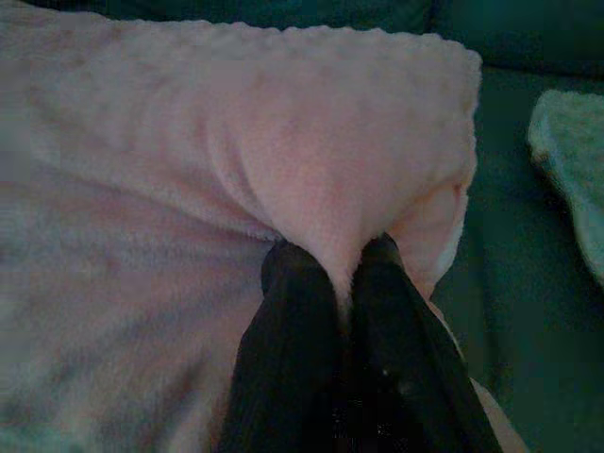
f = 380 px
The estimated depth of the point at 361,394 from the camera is 6.5 centimeters.
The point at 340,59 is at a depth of 13.4 centimeters.
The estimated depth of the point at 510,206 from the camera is 31.7 centimeters.
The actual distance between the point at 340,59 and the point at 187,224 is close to 8.0 centimeters.
